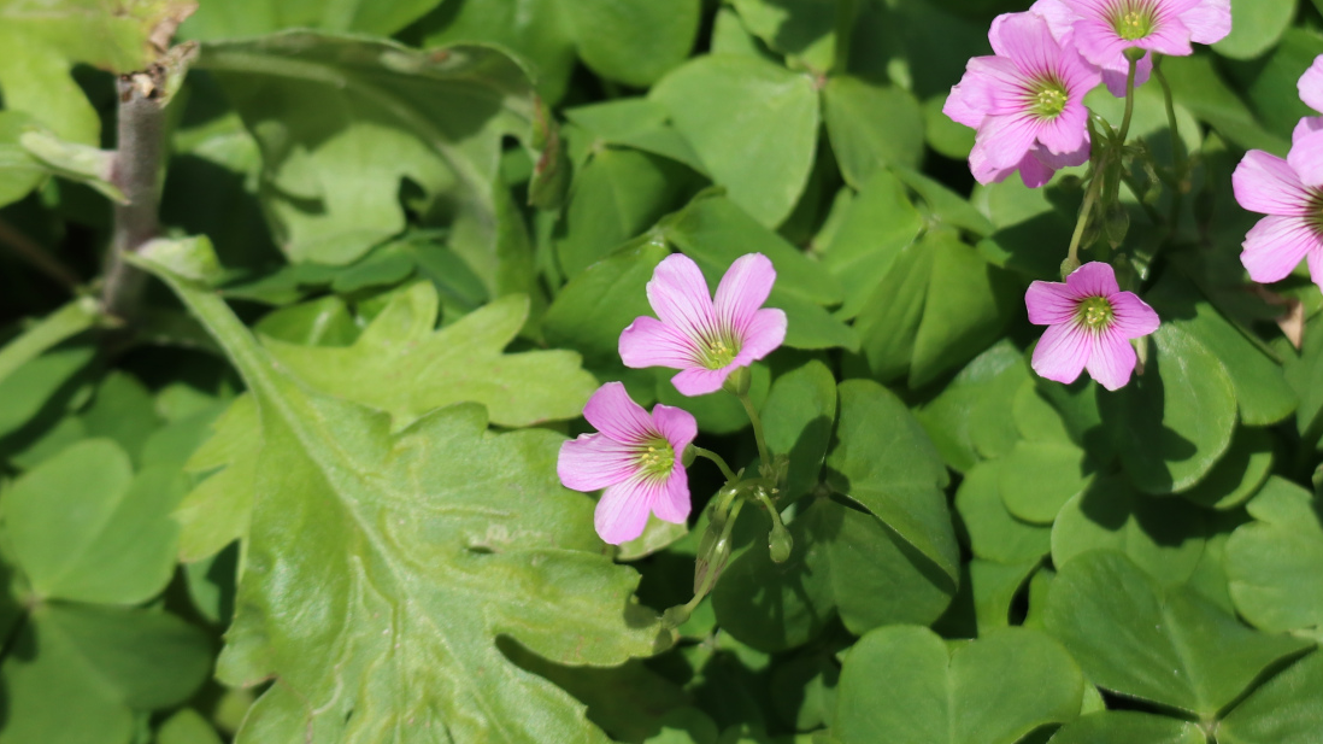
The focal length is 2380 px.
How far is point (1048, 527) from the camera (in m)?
0.229
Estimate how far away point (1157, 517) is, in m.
0.230
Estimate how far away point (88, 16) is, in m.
0.237
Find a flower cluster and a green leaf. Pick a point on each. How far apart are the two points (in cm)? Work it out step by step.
Flower cluster: at (1050, 107), depth ≈ 20.8 cm
Green leaf: at (378, 140), depth ≈ 24.5 cm
Difference in the image plane ≈ 6.7 cm
Depth difference = 24.5 - 20.8 = 3.7 cm
Distance = √(difference in the image plane² + depth difference²) = √(6.7² + 3.7²) = 7.7 cm
